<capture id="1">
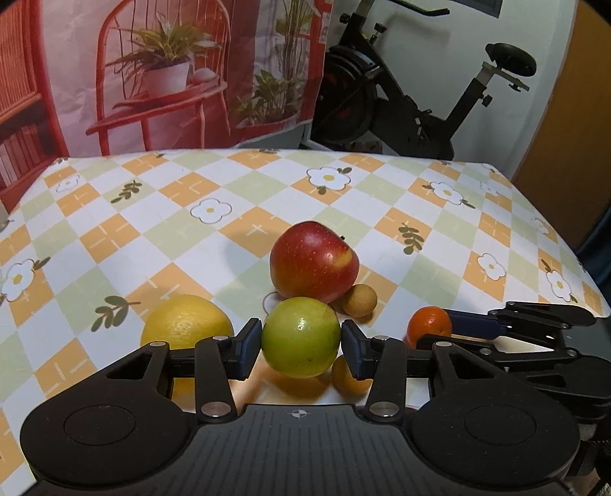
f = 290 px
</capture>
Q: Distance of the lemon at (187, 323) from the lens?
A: Roughly 144 millimeters.
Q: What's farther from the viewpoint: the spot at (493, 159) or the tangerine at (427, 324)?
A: The spot at (493, 159).
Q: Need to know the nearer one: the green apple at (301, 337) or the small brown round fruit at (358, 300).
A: The green apple.
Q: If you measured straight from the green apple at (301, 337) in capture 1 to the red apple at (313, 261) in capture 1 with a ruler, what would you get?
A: Roughly 59 millimeters.
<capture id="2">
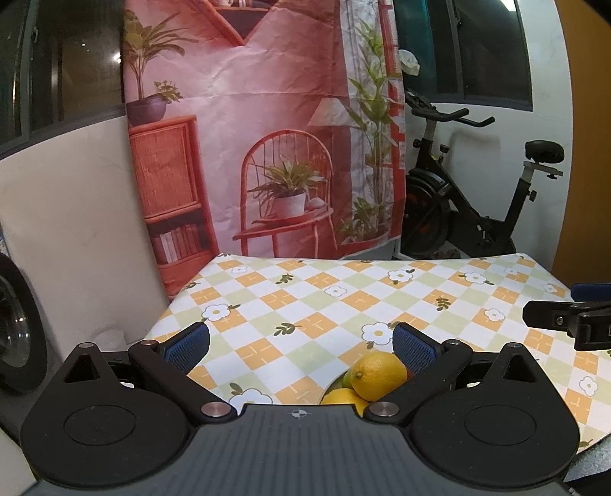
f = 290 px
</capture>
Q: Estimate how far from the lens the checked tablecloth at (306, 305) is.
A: Roughly 524 millimeters.
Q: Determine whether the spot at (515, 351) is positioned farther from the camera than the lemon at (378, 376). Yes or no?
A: No.
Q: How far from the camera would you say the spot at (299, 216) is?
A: Roughly 1109 millimeters.
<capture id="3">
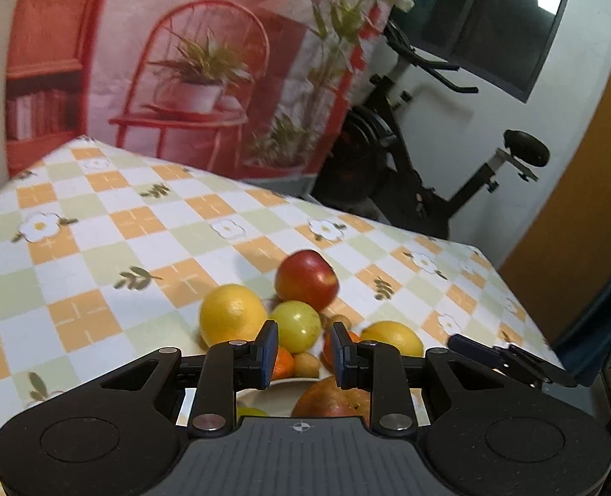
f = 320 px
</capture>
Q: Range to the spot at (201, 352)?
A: Roughly 240 millimeters.
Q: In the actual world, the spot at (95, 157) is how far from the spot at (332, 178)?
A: Roughly 1201 millimeters.
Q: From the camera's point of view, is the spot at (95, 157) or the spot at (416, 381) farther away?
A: The spot at (95, 157).
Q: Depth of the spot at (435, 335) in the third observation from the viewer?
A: Roughly 364 millimeters.
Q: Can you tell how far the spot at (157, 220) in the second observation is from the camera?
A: Roughly 797 millimeters.
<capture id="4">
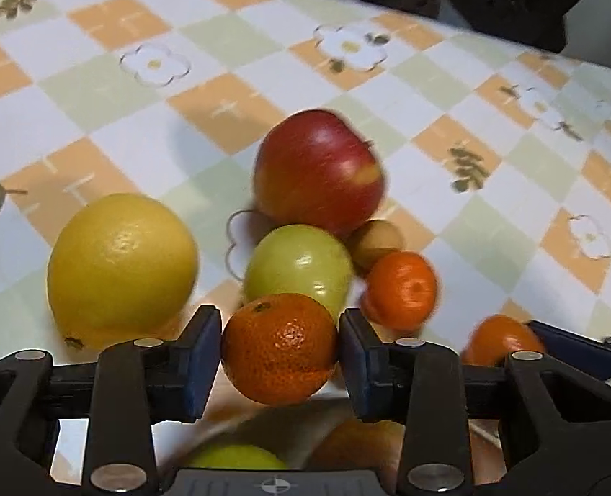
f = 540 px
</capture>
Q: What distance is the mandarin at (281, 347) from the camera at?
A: Roughly 143 millimeters.
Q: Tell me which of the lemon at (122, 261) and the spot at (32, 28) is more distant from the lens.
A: The spot at (32, 28).
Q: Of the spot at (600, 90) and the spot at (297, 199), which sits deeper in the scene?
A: The spot at (600, 90).
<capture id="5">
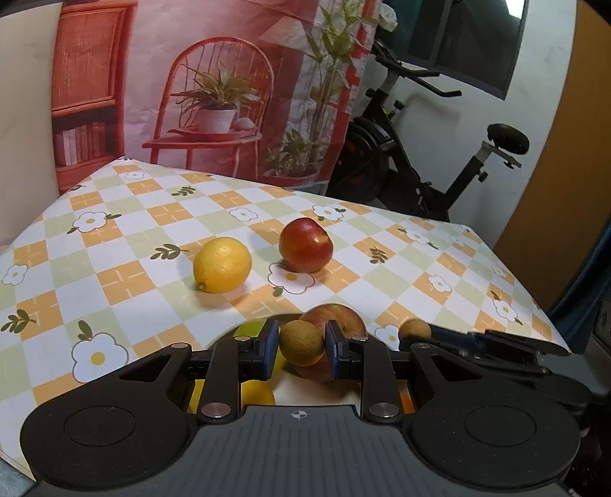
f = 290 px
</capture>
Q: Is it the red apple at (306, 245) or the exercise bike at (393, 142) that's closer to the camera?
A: The red apple.
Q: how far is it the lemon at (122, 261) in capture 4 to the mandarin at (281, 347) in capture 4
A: Roughly 71 millimeters.
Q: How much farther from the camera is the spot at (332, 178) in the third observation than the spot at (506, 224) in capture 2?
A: 437 millimeters.
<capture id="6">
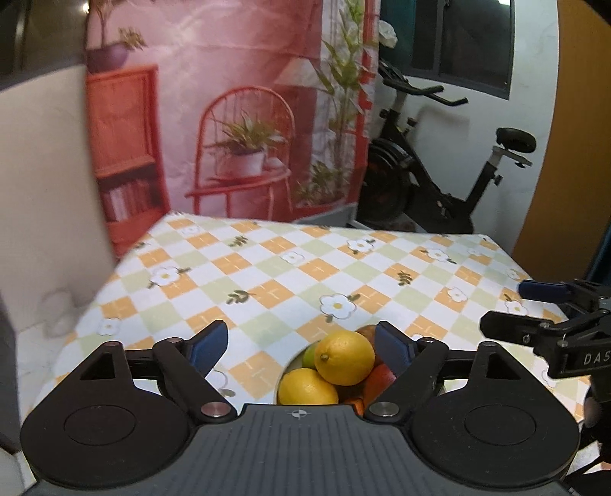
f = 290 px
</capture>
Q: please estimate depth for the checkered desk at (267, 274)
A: Roughly 485 millimeters.
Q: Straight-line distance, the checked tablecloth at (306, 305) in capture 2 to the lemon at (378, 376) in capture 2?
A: Roughly 279 millimeters.
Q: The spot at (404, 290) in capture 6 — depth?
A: Roughly 473 millimeters.
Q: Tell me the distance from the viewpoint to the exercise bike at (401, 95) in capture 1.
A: Roughly 971 millimeters.
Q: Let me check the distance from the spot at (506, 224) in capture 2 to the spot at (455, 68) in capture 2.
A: Roughly 1036 millimeters.
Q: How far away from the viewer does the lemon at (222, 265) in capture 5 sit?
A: Roughly 261 millimeters.
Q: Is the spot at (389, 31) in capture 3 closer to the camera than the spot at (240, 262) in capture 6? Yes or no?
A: No.
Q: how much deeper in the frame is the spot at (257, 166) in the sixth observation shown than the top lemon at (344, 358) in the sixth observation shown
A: Roughly 771 millimeters.
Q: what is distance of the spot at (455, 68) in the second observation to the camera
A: Roughly 1280 millimeters.
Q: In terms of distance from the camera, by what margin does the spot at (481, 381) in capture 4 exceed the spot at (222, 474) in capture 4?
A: Roughly 34 millimeters.
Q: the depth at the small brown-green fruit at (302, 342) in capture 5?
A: Roughly 138 millimeters.
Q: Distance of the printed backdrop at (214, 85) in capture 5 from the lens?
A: Roughly 739 millimeters.
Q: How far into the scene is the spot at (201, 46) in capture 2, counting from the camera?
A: Roughly 673 millimeters.
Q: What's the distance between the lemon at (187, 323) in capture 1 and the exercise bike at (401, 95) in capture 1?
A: Roughly 1179 millimeters.
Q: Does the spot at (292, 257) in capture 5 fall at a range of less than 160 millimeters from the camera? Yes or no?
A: No.
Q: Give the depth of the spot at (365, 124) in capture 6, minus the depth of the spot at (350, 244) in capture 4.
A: 1022 millimeters.
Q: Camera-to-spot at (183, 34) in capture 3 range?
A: Roughly 609 millimeters.
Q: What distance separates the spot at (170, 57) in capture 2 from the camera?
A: Roughly 637 millimeters.
